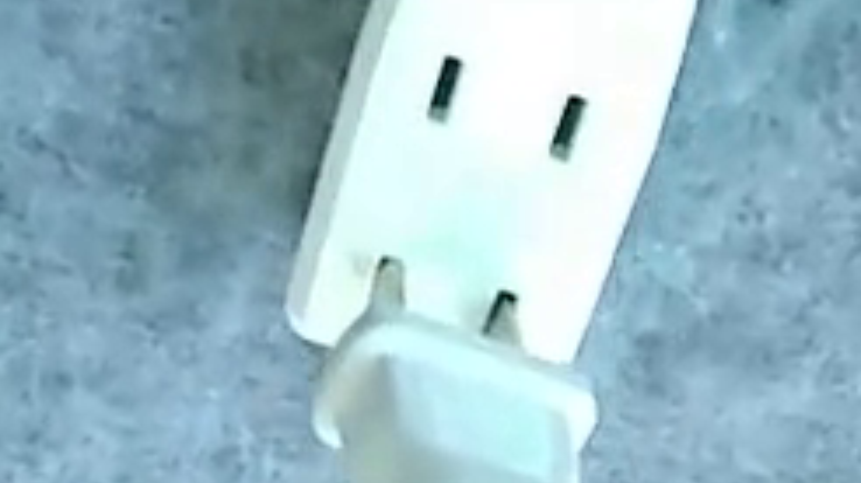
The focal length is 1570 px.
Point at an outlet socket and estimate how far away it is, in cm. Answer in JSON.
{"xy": [495, 131], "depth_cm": 14.6}
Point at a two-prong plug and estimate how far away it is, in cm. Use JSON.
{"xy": [456, 432], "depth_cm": 13.3}
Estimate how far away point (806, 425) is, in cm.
18.3
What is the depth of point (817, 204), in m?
0.17
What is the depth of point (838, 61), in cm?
16.6
